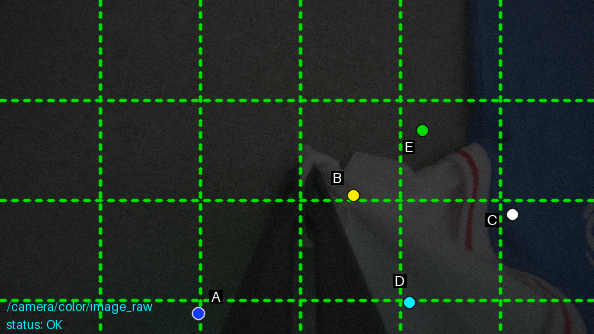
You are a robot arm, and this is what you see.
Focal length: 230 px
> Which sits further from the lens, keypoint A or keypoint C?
Keypoint C, I'd say.
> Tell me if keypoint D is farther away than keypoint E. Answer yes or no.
No.
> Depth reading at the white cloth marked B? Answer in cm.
It's 9.6 centimetres away.
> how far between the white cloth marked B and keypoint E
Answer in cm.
Roughly 5.4 centimetres.
